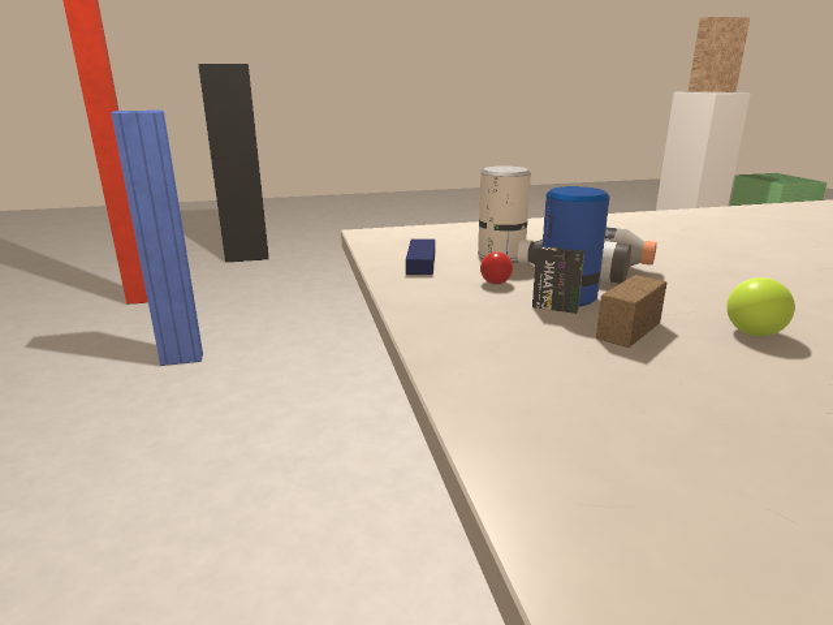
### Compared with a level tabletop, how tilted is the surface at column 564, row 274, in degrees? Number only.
90

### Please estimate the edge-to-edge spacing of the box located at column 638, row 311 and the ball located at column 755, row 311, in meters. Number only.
0.057

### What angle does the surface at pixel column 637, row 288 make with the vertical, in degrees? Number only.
90

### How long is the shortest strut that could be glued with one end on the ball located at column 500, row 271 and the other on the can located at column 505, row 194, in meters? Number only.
0.060

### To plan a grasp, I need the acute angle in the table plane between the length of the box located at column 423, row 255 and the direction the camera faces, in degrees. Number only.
3

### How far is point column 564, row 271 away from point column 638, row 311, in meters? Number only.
0.099

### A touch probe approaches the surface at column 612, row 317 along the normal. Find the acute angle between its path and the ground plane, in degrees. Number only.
0

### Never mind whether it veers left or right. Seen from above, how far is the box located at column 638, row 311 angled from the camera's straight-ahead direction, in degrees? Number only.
42

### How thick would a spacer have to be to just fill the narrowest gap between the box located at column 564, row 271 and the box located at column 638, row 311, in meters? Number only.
0.043

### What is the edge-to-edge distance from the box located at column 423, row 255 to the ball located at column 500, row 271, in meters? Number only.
0.064

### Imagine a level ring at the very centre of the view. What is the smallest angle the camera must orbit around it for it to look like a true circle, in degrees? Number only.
68

